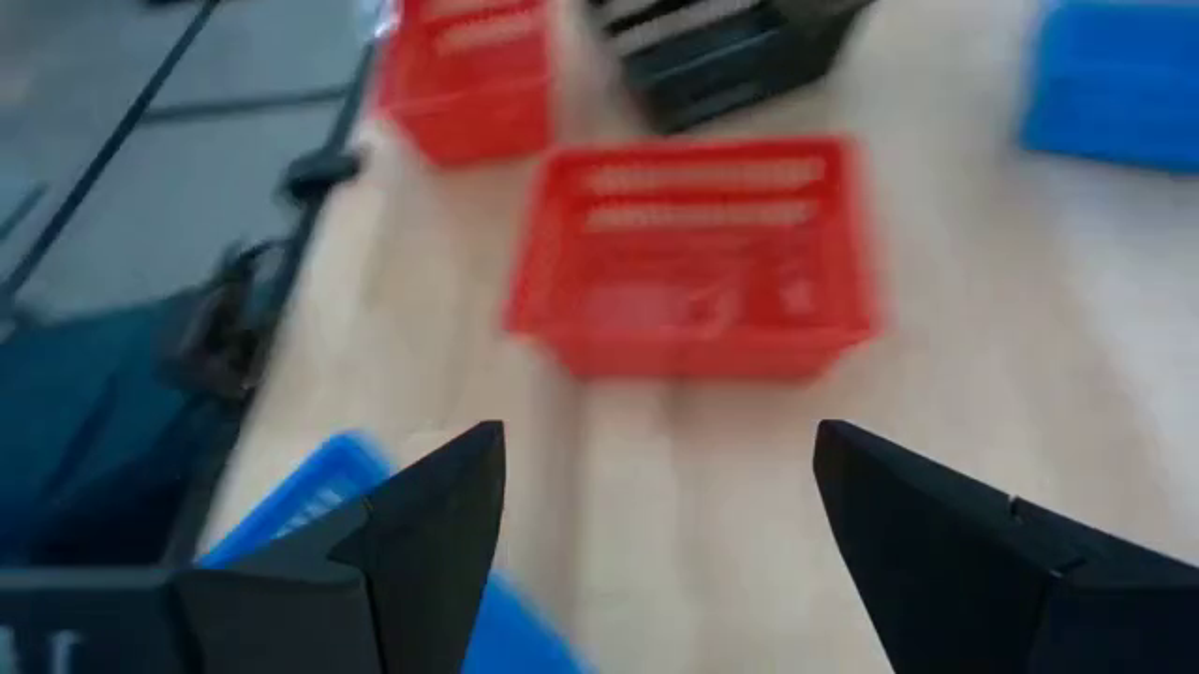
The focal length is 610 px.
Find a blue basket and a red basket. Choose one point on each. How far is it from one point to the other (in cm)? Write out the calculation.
Blue basket: pixel (343, 470), depth ≈ 24.1 cm
Red basket: pixel (694, 278), depth ≈ 32.2 cm
Offset across the image ≈ 17.5 cm
Depth offset = 32.2 - 24.1 = 8.1 cm
Total distance = √(offset across the image² + depth offset²) = √(17.5² + 8.1²) = 19.3 cm
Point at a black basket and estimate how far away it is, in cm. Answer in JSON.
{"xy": [759, 53], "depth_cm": 34.4}
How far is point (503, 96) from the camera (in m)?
0.35
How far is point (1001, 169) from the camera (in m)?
0.33
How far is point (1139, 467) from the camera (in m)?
0.23
